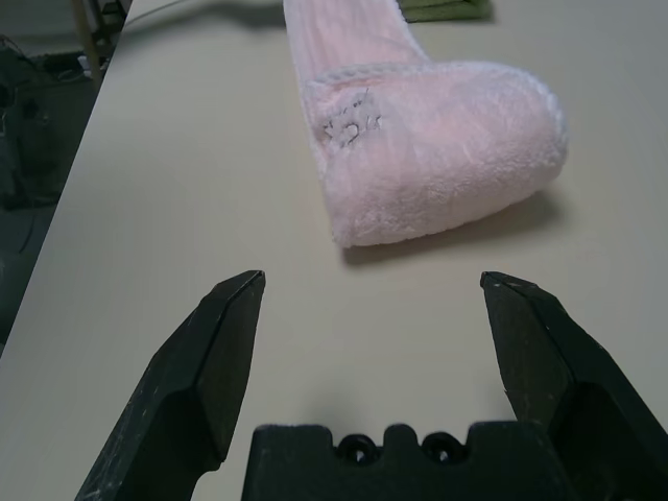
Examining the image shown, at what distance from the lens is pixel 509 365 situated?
104mm

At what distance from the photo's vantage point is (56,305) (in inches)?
7.43

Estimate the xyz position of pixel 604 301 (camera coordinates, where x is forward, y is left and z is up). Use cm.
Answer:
(18.9, -12.8, -2.3)

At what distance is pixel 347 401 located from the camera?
0.520 feet

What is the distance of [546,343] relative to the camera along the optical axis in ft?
0.29

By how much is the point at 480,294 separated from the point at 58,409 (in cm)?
18.2

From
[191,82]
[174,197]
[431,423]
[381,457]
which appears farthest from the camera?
[191,82]

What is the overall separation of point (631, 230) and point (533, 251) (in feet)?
0.20

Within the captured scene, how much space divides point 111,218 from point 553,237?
0.24 meters

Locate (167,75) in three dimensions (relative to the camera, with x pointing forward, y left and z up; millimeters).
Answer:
(339, 133, 145)

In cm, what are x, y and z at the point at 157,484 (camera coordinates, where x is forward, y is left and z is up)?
(7.1, 3.0, -4.1)

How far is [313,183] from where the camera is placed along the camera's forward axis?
246 millimetres

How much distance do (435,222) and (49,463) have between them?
166 millimetres

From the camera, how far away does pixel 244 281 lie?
0.372ft

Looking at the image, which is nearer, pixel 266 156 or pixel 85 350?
pixel 85 350

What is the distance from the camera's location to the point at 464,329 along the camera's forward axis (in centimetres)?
17.9

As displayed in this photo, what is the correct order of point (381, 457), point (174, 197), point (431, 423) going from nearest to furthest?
point (381, 457), point (431, 423), point (174, 197)

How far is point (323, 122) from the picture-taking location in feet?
0.63

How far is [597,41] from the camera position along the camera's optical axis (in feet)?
1.25

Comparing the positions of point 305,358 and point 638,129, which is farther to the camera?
point 638,129

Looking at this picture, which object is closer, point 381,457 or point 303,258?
point 381,457

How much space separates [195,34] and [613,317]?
0.41 m

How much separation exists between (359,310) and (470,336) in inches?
1.92
